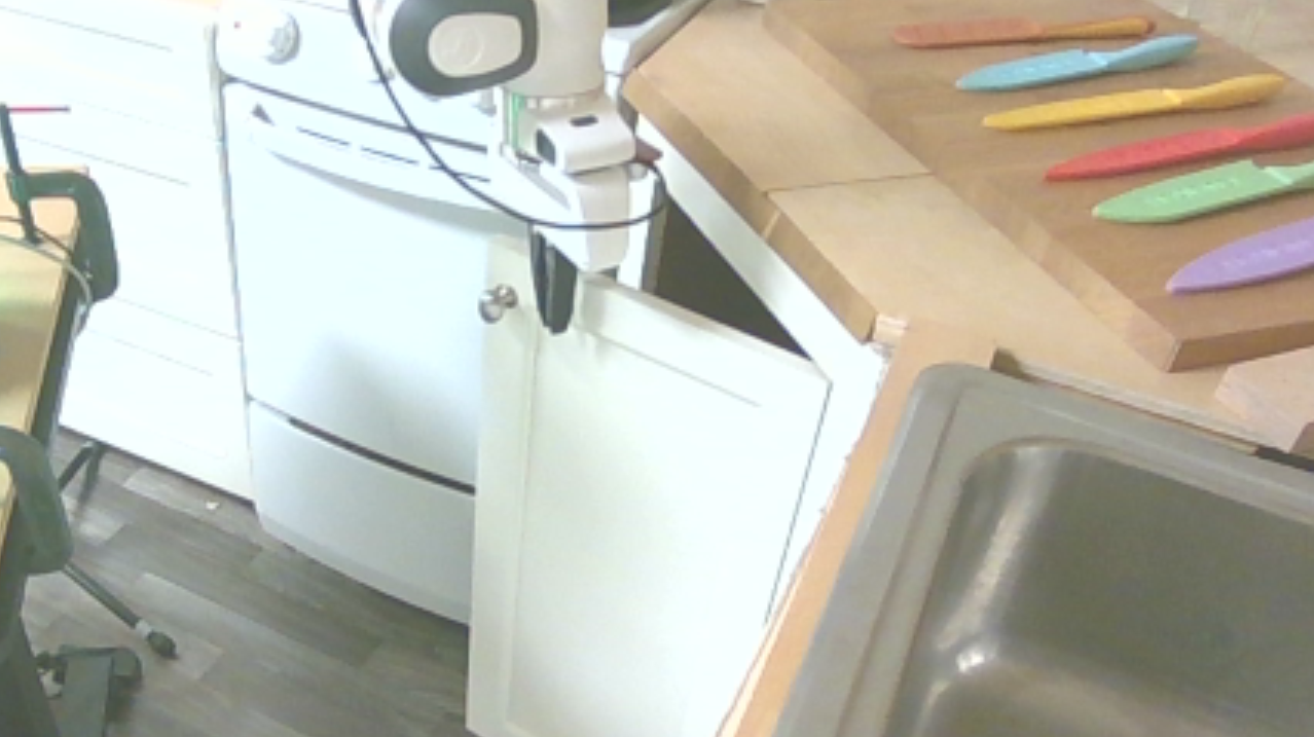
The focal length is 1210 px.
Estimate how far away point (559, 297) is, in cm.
104.7
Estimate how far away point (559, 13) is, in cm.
89.0
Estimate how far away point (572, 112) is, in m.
0.928
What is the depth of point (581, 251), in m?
0.935
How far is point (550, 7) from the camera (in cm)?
88.7
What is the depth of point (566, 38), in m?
0.901
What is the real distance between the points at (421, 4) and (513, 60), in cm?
7.8
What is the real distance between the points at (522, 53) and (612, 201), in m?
0.129
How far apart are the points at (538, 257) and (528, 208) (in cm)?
4.7
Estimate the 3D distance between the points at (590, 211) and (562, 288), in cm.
13.4
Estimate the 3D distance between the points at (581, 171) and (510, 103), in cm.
8.3
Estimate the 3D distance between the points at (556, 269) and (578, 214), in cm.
11.2
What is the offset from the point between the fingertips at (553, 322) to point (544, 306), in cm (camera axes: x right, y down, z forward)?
-0.9, -1.2, -1.6
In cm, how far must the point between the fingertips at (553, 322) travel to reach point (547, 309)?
2.4
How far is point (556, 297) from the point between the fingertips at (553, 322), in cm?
3.4
